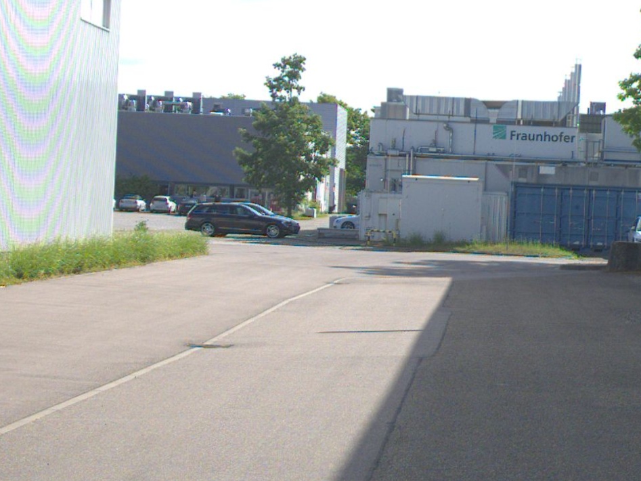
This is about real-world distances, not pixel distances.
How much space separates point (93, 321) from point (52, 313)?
0.78 meters

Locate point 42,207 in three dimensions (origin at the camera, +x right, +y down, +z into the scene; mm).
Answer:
(-5956, -698, 50174)

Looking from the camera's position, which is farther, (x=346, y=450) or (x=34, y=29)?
(x=34, y=29)

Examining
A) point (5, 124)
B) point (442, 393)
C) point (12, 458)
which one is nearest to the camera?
point (12, 458)

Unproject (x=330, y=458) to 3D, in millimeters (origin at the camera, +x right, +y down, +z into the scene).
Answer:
(60, 1310, 14082)

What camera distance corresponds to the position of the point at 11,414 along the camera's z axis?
16660 mm

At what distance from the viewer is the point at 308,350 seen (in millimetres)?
25105

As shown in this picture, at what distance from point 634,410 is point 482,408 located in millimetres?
1160

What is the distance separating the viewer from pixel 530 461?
46.3ft

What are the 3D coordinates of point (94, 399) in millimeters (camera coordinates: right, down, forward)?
(-1782, 1243, 18425)

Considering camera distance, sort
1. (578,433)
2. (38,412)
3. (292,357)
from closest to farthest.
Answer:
1. (578,433)
2. (38,412)
3. (292,357)

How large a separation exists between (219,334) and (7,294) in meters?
6.24

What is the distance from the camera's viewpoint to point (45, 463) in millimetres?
13566

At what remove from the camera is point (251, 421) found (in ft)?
53.8

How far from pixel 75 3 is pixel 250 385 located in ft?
111

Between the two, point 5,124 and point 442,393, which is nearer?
point 442,393

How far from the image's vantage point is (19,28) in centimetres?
4685

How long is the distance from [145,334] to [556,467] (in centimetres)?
1348

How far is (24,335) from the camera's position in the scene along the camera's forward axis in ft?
82.7

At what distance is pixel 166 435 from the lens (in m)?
15.4

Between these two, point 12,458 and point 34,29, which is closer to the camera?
point 12,458

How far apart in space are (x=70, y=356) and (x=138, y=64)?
39.5 metres

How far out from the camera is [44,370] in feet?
68.6
